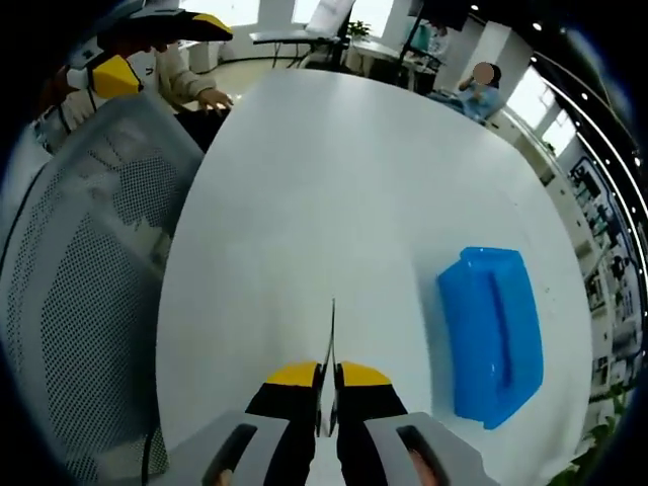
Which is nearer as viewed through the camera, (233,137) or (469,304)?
(469,304)

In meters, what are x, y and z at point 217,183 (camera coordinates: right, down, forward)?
(-0.123, -0.083, 0.207)

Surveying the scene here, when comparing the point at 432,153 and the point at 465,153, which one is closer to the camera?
the point at 432,153

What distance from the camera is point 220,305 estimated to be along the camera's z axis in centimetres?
15.6

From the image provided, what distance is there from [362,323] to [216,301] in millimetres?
123

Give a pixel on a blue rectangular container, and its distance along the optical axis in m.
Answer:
[490, 334], 0.183 m

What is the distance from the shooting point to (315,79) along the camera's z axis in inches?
15.88

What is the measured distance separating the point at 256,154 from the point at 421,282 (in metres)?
0.243

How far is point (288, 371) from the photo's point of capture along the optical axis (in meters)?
0.088

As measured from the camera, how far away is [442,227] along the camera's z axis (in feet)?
0.783

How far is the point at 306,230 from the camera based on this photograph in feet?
0.658

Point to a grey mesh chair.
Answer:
[91,262]

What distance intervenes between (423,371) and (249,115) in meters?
0.416

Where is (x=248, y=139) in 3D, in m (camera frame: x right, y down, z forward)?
(-0.108, -0.164, 0.249)

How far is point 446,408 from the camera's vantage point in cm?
14.6

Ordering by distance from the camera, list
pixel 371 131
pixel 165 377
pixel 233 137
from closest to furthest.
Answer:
pixel 165 377 → pixel 233 137 → pixel 371 131

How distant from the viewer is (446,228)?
239mm

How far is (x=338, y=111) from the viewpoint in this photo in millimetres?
323

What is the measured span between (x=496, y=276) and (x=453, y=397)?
15.4 centimetres
